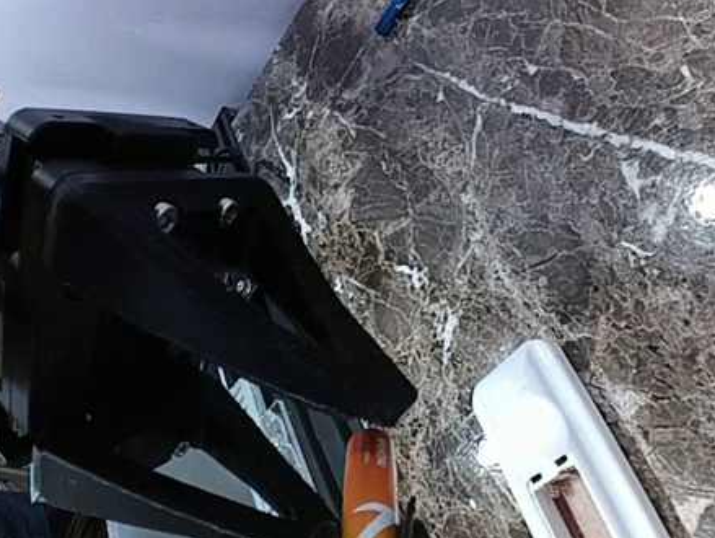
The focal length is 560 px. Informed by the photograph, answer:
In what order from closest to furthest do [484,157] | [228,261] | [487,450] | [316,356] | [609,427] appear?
[316,356]
[228,261]
[609,427]
[487,450]
[484,157]

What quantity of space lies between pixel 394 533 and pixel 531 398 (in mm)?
148

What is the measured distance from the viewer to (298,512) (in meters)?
0.13

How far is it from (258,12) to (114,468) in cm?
58.5

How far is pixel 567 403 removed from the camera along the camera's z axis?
20.7 centimetres

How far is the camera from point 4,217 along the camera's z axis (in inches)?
4.30

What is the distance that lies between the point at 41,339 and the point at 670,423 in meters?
0.21

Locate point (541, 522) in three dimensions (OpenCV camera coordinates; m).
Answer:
(0.072, 0.101, 0.198)

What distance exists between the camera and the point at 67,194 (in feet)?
0.32

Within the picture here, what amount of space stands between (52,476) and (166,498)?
3.1cm

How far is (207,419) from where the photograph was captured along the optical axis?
0.16 m

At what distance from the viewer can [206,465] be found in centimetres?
46.4

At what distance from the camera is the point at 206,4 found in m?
0.57

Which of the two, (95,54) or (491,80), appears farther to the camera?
(95,54)

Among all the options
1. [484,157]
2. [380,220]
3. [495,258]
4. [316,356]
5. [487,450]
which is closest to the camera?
[316,356]

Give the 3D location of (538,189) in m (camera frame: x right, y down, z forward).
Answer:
(0.090, -0.039, 0.266)

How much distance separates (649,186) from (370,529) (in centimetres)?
19.8

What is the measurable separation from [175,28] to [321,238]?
354 mm

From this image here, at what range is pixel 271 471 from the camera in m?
0.14

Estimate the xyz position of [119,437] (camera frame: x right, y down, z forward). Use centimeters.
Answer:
(-6.2, 4.4, 13.3)

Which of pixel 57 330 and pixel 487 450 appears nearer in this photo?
pixel 57 330

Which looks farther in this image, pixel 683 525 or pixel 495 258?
pixel 495 258

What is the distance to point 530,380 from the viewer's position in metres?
0.22
